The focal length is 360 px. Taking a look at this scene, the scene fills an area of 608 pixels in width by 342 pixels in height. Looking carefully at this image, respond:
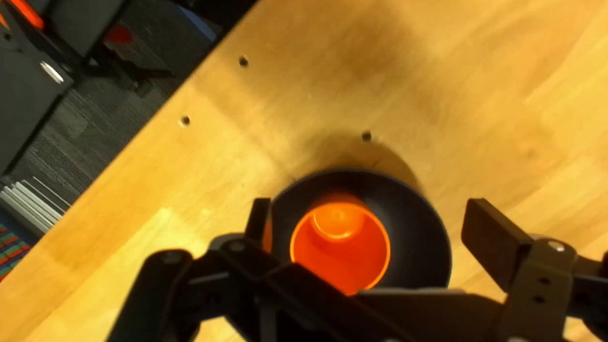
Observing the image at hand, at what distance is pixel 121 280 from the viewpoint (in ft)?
1.35

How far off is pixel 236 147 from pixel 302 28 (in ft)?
0.42

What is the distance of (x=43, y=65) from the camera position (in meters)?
0.33

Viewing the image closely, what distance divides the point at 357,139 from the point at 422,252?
11.9 cm

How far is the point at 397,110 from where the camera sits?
33.4 cm

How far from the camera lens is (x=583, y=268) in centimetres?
11.1

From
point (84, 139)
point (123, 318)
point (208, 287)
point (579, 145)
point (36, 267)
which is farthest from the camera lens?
point (84, 139)

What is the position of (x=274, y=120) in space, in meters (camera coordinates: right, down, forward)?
(-0.028, -0.049, 0.346)

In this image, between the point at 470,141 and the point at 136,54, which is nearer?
the point at 470,141

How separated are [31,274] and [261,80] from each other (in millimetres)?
362

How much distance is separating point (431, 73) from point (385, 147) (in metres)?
0.08

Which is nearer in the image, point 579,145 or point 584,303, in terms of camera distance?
point 584,303

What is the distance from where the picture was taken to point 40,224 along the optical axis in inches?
49.94

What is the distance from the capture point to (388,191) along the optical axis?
307 mm

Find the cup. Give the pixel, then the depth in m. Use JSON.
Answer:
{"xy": [341, 244], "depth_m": 0.359}

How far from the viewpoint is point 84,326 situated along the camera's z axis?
43.6cm

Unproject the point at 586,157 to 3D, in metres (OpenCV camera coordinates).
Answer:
(0.259, -0.013, 0.331)

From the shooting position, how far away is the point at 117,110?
117.0cm
